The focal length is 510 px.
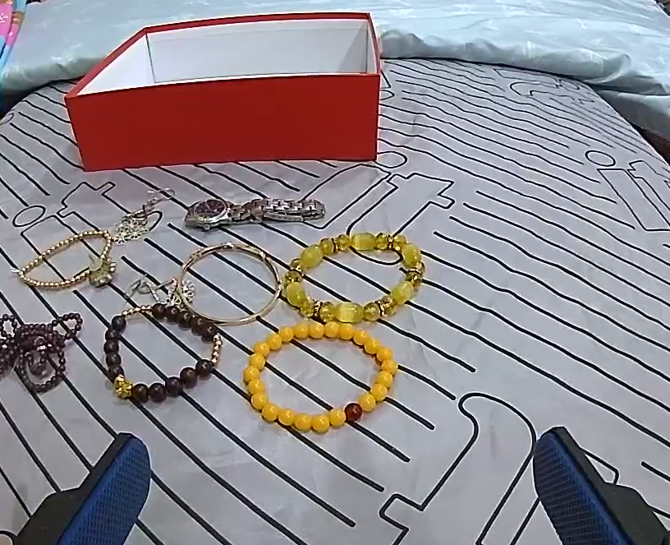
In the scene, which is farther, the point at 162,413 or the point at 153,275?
the point at 153,275

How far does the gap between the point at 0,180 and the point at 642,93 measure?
0.687m

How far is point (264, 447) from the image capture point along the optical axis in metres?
0.201

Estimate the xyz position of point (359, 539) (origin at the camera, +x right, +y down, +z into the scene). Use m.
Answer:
(0.009, 0.098, 0.170)

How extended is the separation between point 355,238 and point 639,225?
0.647 feet

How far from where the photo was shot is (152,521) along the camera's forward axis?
17.3cm

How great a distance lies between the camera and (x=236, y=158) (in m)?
0.359

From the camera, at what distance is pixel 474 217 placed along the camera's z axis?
310mm

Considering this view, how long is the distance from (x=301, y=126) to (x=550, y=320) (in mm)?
207

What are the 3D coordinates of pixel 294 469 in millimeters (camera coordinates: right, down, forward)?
(-17, 79, 193)

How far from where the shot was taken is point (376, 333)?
0.246 meters

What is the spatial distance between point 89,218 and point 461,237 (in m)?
0.243

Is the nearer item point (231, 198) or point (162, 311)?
point (162, 311)

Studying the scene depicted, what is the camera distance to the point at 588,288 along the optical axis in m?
0.263

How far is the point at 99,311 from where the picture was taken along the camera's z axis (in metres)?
0.258

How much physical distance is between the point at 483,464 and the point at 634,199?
0.248 m

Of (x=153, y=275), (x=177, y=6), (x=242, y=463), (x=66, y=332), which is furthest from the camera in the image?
(x=177, y=6)

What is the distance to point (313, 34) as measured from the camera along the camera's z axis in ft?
1.520

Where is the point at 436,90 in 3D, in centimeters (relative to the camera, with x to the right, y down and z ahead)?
(9.4, -17.2, 45.2)

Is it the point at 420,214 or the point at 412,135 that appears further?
the point at 412,135

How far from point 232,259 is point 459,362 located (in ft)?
0.452

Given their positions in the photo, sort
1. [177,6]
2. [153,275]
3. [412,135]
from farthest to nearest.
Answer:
[177,6], [412,135], [153,275]

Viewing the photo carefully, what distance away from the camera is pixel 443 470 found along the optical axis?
7.50 inches
